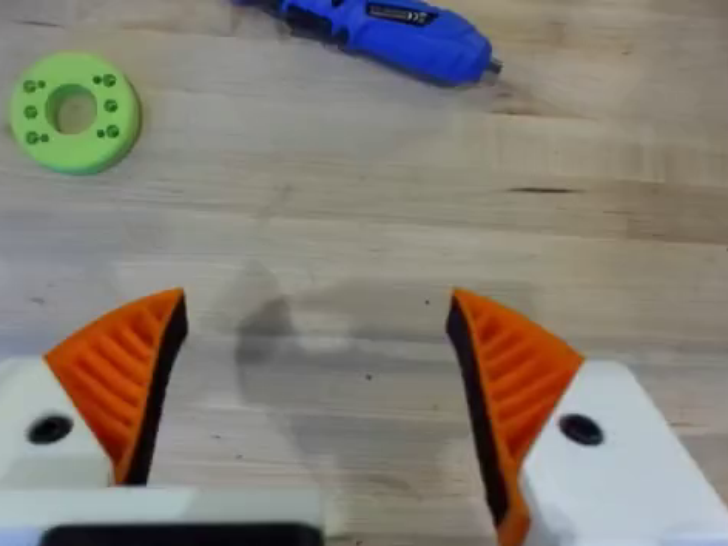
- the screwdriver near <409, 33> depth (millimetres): 407
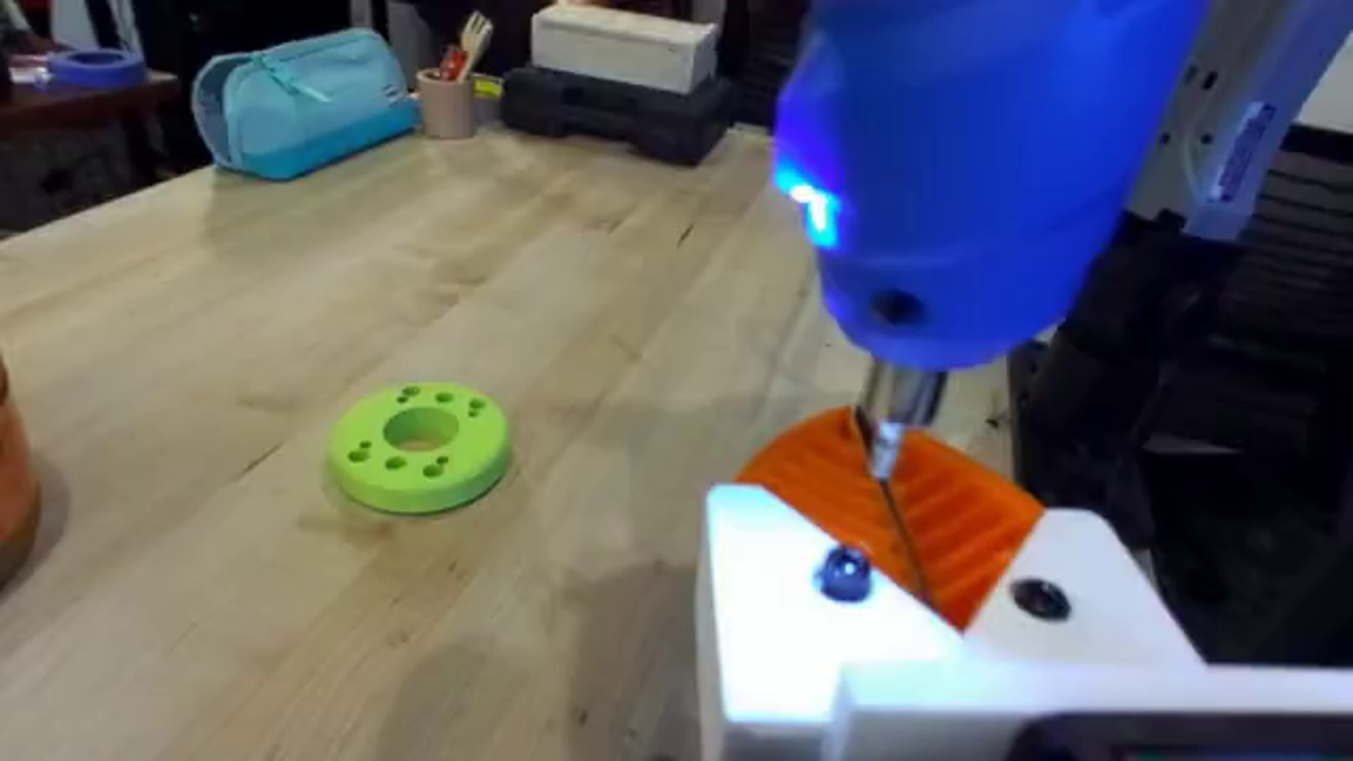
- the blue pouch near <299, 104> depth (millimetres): 687
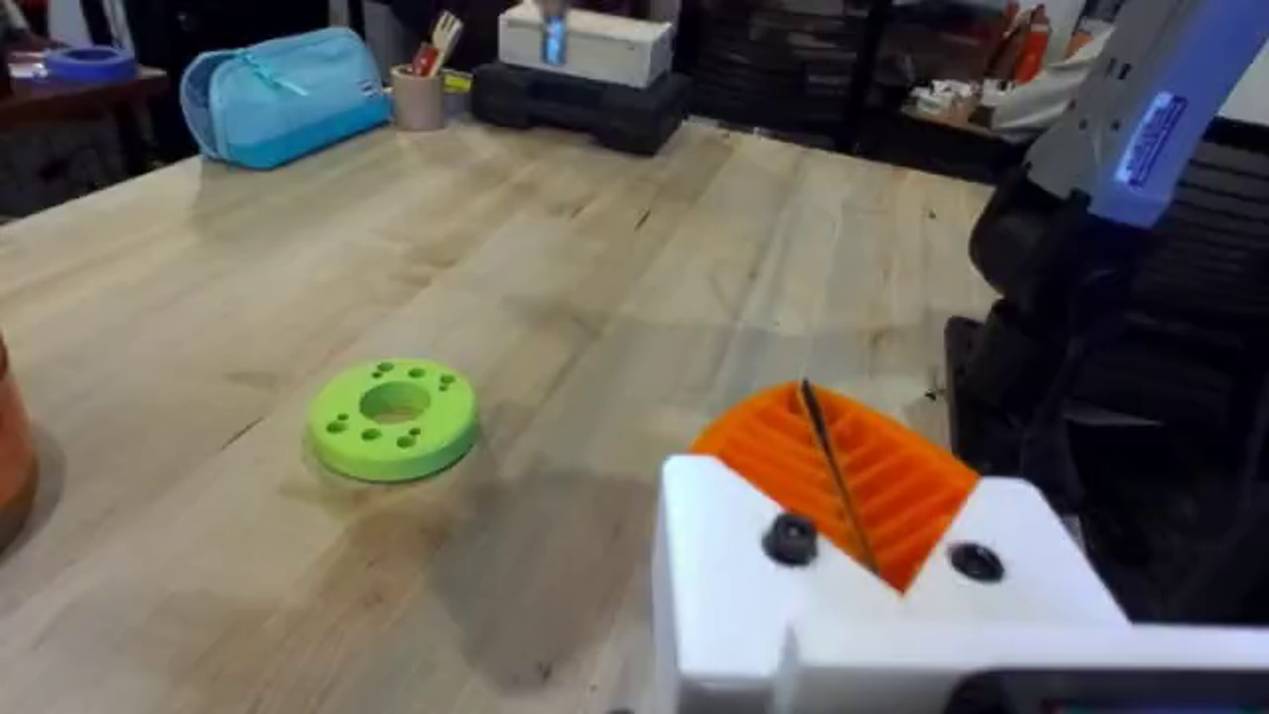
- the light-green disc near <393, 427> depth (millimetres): 386
